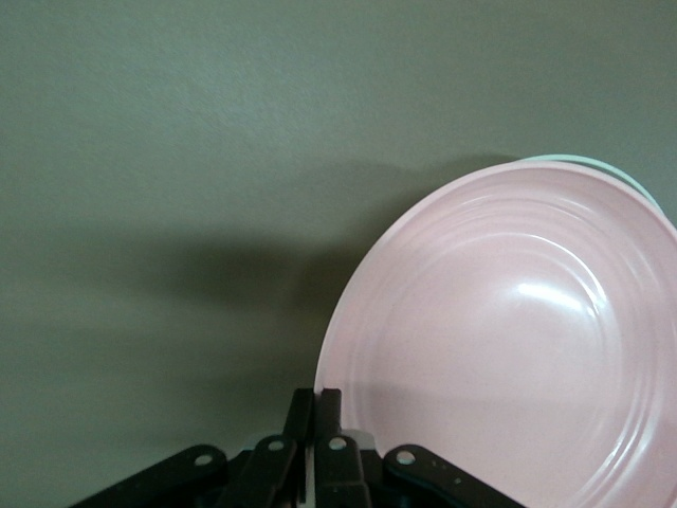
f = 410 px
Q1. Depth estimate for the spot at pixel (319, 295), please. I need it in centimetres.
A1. 22.4 cm

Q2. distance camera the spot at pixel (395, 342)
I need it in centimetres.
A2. 17.0 cm

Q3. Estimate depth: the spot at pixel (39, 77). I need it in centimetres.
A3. 17.9 cm

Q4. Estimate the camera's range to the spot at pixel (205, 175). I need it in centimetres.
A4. 20.0 cm

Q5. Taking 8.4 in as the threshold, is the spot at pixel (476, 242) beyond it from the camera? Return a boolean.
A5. false

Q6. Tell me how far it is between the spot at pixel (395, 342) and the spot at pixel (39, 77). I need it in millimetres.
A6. 193 mm

